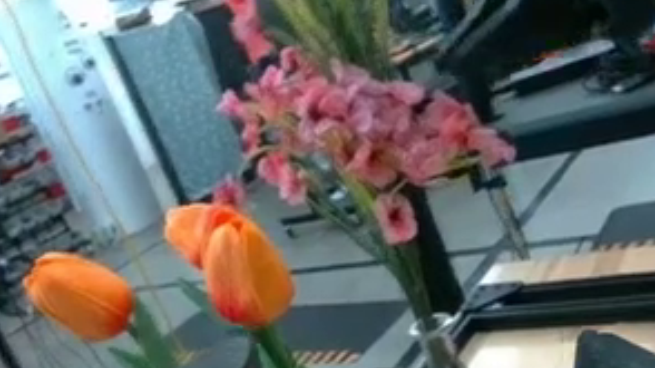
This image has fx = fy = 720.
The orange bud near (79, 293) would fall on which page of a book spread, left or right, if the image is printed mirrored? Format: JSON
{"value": "right"}
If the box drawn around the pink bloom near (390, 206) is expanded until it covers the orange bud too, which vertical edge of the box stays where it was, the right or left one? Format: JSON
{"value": "right"}
